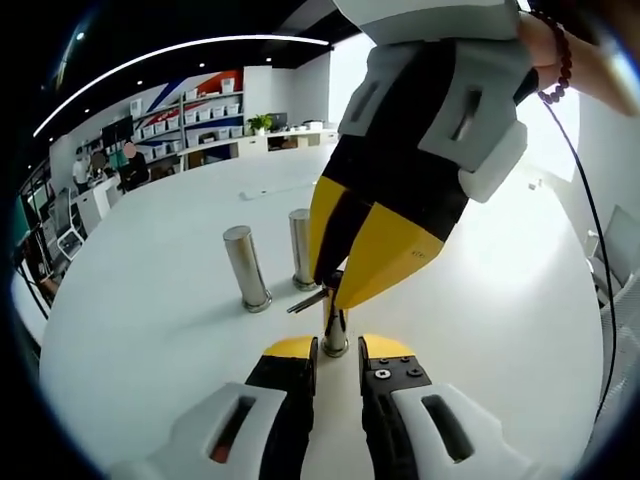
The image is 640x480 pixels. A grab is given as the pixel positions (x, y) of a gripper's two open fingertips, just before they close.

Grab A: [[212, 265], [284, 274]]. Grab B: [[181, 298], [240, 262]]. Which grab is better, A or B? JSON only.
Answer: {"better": "A", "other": "finger_hits_object"}

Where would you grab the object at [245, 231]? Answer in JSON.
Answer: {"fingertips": [[219, 277], [273, 262]]}

